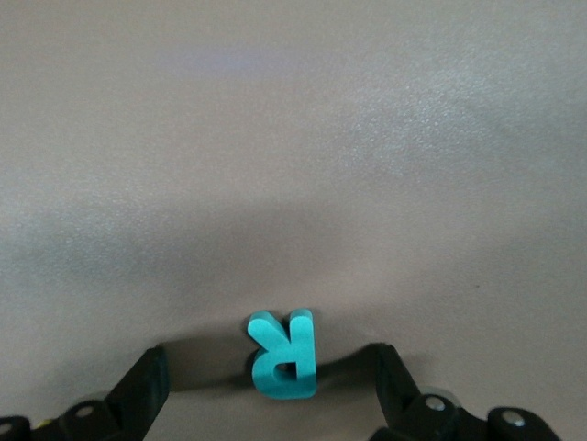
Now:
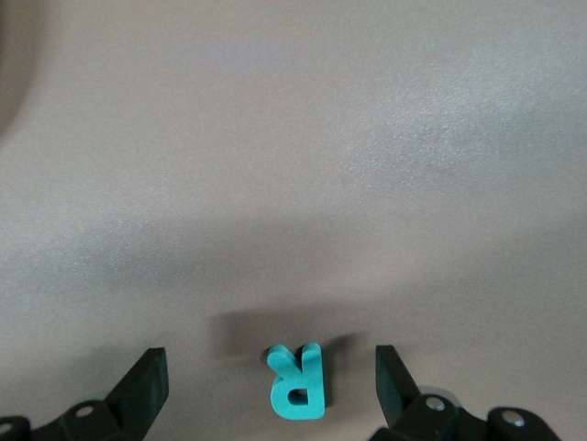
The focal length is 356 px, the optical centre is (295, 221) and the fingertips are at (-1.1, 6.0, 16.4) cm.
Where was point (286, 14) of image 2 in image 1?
out of view
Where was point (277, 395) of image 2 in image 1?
[260, 370]
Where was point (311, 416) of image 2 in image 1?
[300, 394]
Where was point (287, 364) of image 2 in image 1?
[272, 333]
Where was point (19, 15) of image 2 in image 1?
out of view
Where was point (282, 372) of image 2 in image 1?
[266, 343]
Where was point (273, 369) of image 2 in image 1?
[256, 339]
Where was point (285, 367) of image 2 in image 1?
[270, 337]
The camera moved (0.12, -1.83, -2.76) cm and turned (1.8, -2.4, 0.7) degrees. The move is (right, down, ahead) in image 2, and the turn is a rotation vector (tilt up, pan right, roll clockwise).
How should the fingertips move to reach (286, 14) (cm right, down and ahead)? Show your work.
In image 1: out of view, so can't triangulate
Estimated depth ≈ 16.2 cm
Right of the camera = (x - centre x) * depth / focal length = (286 - 295) * 16.2 / 356 = -0.4 cm
Down from the camera = (y - centre y) * depth / focal length = (14 - 221) * 16.2 / 356 = -9.4 cm
From the fingertips = (right, down, depth) - fingertips = (-0.4, -9.4, 16.2) - (-1.1, 6.0, 16.4) = (0.7, -15.4, -0.2) cm
Between the fingers? no
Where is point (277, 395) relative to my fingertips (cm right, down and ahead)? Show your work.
In image 1: (260, 370)
Lens distortion: small
With the camera's turn undone = (260, 370) rotated by (-1.8, 2.4, -0.7) degrees = (277, 383)
Parallax in y = 383 - 395 = -12 px
Pixels from centre = 383 - 221 = 162 px
Depth = (focal length * move down - pixels from centre * move ahead) / parallax = (356 * (-1.83) - 162 * (-2.76)) / (-12) = (-651.48 - (-447.12)) / (-12) = -204.36 / (-12) = 17.0 cm
Right of the camera = (x - centre x) * depth / focal length = (277 - 295) * 17.0 / 356 = -0.9 cm
Down from the camera = (y - centre y) * depth / focal length = (395 - 221) * 17.0 / 356 = 8.3 cm
From the fingertips = (right, down, depth) - fingertips = (-0.9, 8.3, 17.0) - (-1.1, 6.0, 16.4) = (0.2, 2.3, 0.6) cm
Between the fingers? no
